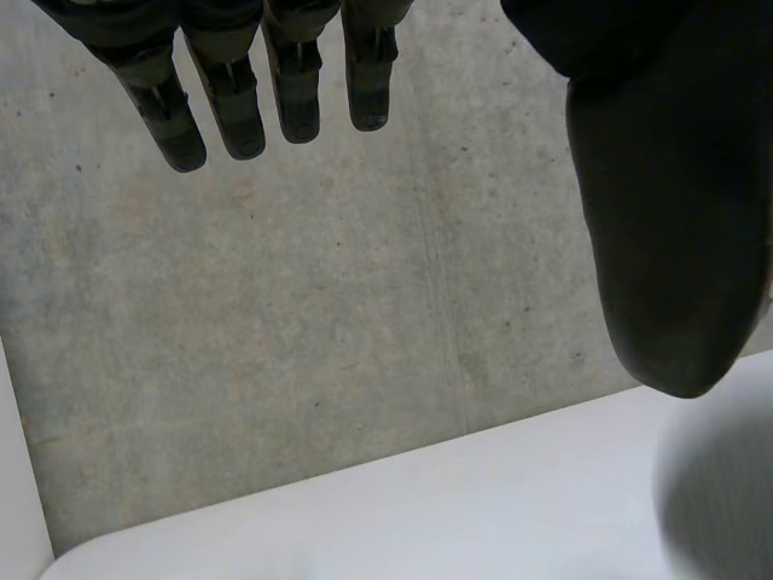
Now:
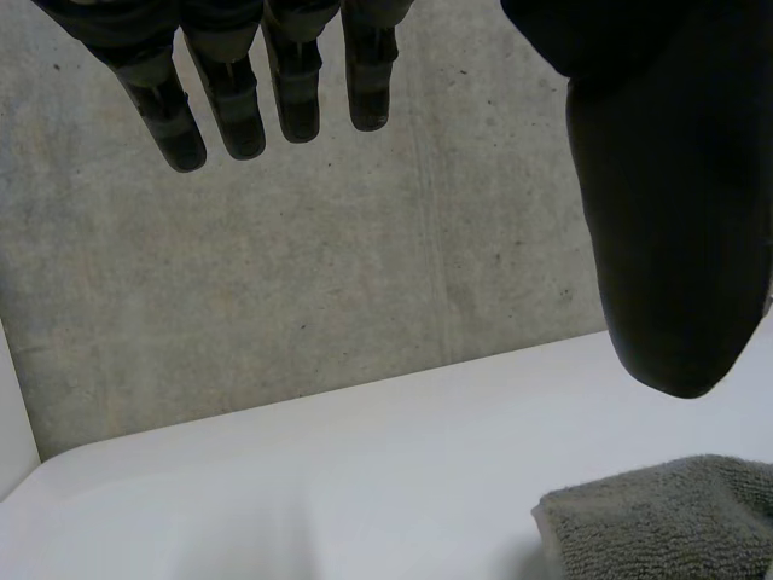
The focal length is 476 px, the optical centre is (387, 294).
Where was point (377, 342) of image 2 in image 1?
[391, 416]
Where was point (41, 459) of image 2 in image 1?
[55, 555]
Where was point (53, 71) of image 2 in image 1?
[75, 172]
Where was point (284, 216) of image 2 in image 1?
[295, 296]
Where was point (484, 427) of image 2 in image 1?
[506, 512]
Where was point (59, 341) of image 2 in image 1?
[76, 431]
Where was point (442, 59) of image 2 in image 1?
[443, 138]
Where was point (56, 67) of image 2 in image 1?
[77, 168]
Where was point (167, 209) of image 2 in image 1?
[181, 296]
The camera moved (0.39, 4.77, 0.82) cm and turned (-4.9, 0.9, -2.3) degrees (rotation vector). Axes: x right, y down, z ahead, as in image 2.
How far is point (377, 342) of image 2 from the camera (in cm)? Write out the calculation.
Match in image 1: (391, 416)
Lens distortion: small
Without the rotation = (391, 416) rotated by (4.9, -0.9, 2.3) degrees = (380, 373)
Shift in y = 373 - 342 = 31 px
Pixels from centre = 373 - 294 = 79 px
Depth = (focal length × move down - pixels from centre × move ahead) / shift = (476 × 4.77 - 79 × 0.82) / 31 = (2270.52 - 64.78) / 31 = 2205.74 / 31 = 71.2 cm
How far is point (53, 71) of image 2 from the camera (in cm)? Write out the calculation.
Match in image 1: (75, 172)
Lens distortion: small
Without the rotation = (75, 172) rotated by (4.9, -0.9, 2.3) degrees = (62, 113)
Shift in y = 113 - 71 = 42 px
Pixels from centre = 113 - 294 = -181 px
Depth = (focal length × move down - pixels from centre × move ahead) / shift = (476 × 4.77 - (-181) × 0.82) / 42 = (2270.52 - (-148.42)) / 42 = 2418.94 / 42 = 57.6 cm
